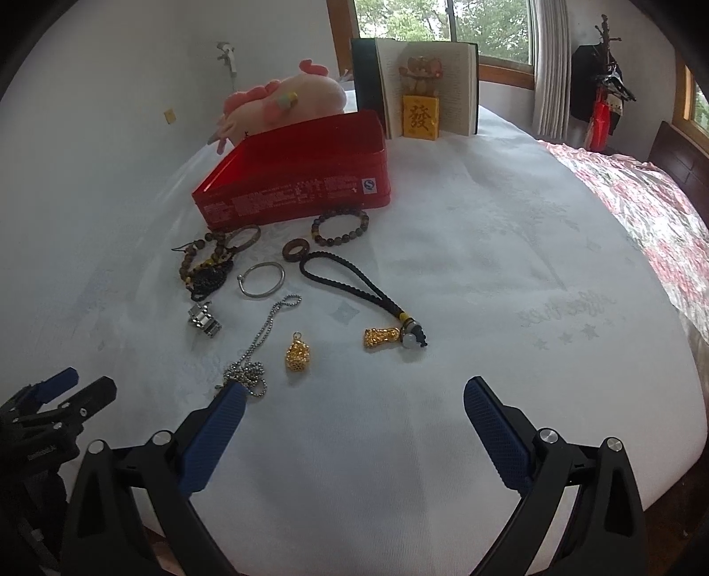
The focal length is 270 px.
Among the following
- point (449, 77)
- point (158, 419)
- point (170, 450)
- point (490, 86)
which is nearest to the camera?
point (170, 450)

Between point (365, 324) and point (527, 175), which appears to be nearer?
point (365, 324)

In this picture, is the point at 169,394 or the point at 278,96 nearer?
the point at 169,394

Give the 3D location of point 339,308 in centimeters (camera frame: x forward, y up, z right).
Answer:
(21.7, -0.5, -1.2)

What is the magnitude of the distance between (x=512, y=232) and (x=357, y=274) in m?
0.17

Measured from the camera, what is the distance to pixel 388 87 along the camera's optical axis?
36.6 centimetres

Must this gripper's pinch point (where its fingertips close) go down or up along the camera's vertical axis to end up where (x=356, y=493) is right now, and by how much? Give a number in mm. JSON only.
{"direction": "down", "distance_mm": 75}

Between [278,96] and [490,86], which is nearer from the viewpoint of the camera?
[278,96]

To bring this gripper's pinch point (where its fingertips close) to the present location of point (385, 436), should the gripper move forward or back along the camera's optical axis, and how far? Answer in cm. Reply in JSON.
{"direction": "forward", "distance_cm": 2.1}

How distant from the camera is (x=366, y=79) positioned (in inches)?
14.25

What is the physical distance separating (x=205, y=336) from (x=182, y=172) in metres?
0.66

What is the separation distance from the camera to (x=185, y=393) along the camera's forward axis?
187 millimetres

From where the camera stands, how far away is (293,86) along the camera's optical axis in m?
0.43

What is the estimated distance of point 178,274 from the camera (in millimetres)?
291

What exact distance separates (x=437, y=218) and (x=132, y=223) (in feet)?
2.18

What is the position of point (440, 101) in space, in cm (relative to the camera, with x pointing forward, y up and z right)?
(41.0, 39.5, 17.0)

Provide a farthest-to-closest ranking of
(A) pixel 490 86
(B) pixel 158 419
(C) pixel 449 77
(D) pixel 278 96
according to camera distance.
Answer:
(A) pixel 490 86
(D) pixel 278 96
(C) pixel 449 77
(B) pixel 158 419

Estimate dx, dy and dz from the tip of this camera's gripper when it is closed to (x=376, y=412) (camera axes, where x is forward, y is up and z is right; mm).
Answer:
(32, -33, 13)

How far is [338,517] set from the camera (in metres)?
0.12

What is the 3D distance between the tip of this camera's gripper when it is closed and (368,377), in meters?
0.05

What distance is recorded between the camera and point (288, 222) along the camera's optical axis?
30.9cm

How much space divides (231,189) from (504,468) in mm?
340

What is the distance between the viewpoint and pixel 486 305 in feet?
0.64

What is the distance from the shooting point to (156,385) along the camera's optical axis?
0.637 ft

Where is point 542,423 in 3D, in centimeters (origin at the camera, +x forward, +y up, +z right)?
(13.2, -7.9, 12.2)

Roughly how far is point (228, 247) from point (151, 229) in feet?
0.90

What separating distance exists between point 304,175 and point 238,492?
294 millimetres
